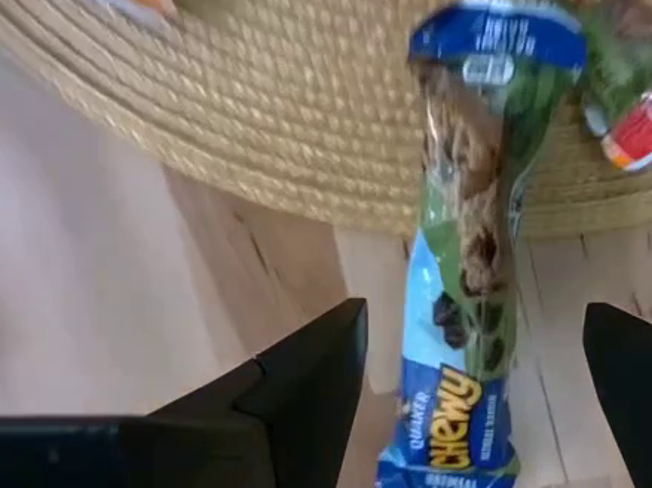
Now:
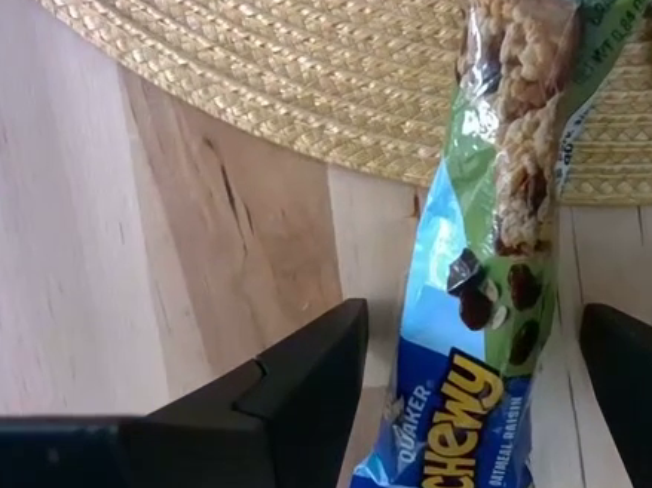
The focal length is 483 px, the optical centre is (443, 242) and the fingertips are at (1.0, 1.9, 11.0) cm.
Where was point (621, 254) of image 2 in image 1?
[570, 272]
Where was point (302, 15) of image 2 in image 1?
[300, 113]
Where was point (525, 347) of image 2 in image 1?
[495, 358]
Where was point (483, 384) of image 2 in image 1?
[466, 388]
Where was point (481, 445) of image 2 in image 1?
[471, 432]
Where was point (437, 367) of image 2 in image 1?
[432, 377]
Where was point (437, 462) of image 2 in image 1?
[439, 446]
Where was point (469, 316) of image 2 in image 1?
[450, 340]
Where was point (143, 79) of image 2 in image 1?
[182, 173]
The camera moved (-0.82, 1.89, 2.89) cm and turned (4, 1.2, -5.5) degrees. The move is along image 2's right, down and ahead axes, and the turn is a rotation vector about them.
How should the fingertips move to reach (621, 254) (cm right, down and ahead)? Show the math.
Same point in image 1: (570, 272)
Lens distortion: small
Without the rotation = (570, 272) rotated by (-4, -1.2, 5.5) degrees = (555, 317)
Disparity in x = 555 - 621 = -66 px
Pixels from centre = 555 - 443 = 112 px
Depth = (focal length * move right - pixels from centre * move ahead) / disparity = (483 * (-0.82) - 112 * 2.89) / (-66) = (-396.06 - 323.68) / (-66) = -719.74 / (-66) = 10.9 cm
Right of the camera = (x - centre x) * depth / focal length = (621 - 443) * 10.9 / 483 = 4.0 cm
Down from the camera = (y - centre y) * depth / focal length = (254 - 242) * 10.9 / 483 = 0.3 cm
From the fingertips = (right, down, depth) - fingertips = (4.0, 0.3, 10.9) - (1.0, 1.9, 11.0) = (3.0, -1.6, -0.1) cm
Is that point where the fingertips would close? maybe
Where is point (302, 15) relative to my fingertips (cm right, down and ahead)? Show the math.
Same point in image 1: (300, 113)
Lens distortion: small
Without the rotation = (300, 113) rotated by (-4, -1.2, 5.5) degrees = (303, 134)
Disparity in y = 134 - 15 = 119 px
Pixels from centre = 134 - 242 = -108 px
Depth = (focal length * move down - pixels from centre * move ahead) / disparity = (483 * 1.89 - (-108) * 2.89) / 119 = (912.87 - (-312.12)) / 119 = 1224.99 / 119 = 10.3 cm
Right of the camera = (x - centre x) * depth / focal length = (302 - 443) * 10.3 / 483 = -3.0 cm
Down from the camera = (y - centre y) * depth / focal length = (15 - 242) * 10.3 / 483 = -4.8 cm
From the fingertips = (right, down, depth) - fingertips = (-3.0, -4.8, 10.3) - (1.0, 1.9, 11.0) = (-4.0, -6.7, -0.7) cm
Is that point where the fingertips would close? no
